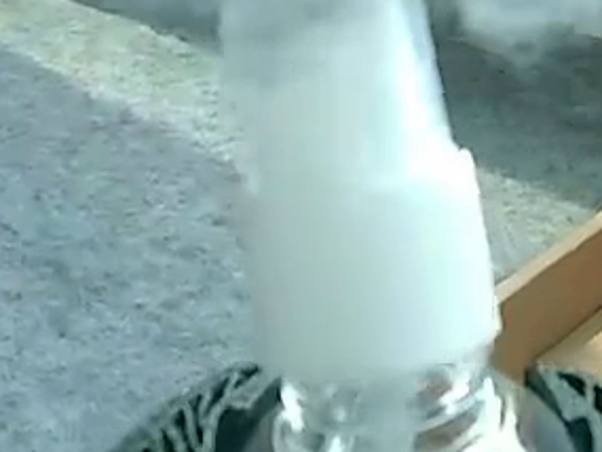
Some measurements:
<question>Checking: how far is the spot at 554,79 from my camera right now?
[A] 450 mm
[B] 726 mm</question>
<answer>[A] 450 mm</answer>
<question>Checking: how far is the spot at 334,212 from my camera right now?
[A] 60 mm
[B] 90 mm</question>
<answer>[B] 90 mm</answer>
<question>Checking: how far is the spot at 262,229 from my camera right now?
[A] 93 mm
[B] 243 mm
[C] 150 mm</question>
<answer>[A] 93 mm</answer>
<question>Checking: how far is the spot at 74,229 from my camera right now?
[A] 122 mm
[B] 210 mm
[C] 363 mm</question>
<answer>[C] 363 mm</answer>
